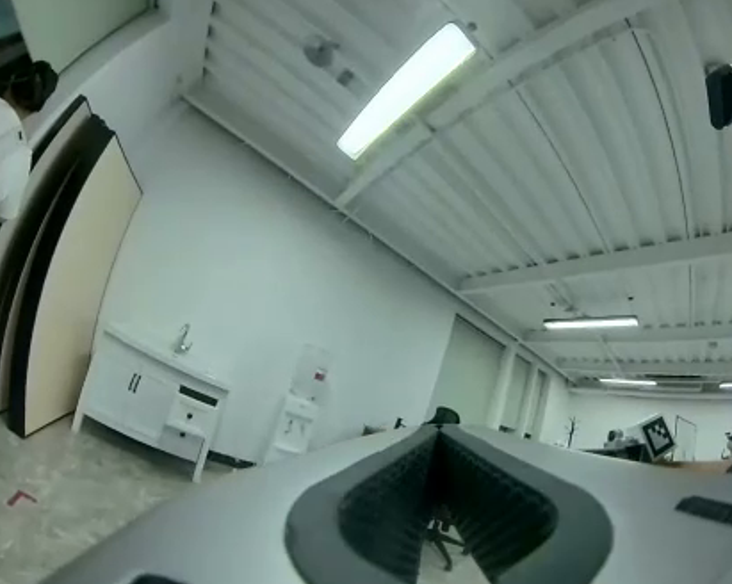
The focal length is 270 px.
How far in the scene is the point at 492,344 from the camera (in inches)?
173.97

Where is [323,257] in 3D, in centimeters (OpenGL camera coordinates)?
(-48.0, 38.5, -304.7)

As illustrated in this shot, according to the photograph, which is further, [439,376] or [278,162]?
[439,376]

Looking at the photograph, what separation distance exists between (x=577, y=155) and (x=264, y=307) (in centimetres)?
300.3

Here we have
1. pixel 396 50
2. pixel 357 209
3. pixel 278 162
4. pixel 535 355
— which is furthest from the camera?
pixel 535 355

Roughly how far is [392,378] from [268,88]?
3.352m

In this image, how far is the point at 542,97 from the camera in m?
1.193

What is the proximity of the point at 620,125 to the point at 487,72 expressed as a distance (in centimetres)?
93.5

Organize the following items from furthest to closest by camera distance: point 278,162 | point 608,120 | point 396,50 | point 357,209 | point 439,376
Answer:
point 439,376, point 357,209, point 278,162, point 396,50, point 608,120

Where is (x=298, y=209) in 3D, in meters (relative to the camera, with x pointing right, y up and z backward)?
(-0.764, 0.904, -2.968)

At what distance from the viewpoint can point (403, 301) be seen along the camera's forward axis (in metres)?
3.465

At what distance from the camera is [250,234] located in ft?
8.916

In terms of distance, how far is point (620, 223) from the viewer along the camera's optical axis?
1.577 meters

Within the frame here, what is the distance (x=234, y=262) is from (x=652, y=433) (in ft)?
9.773

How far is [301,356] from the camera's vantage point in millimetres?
2478

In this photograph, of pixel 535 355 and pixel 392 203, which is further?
pixel 535 355

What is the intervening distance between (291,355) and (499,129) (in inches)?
107.49

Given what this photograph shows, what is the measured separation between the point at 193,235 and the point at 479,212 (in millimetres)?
2762

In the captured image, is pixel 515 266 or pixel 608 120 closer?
pixel 608 120

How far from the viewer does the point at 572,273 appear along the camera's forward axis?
2.208 metres

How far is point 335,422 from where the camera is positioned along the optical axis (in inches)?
112.12

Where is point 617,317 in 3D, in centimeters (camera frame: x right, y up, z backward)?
(282.7, -30.3, -219.4)

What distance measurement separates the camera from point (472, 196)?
2.259 metres
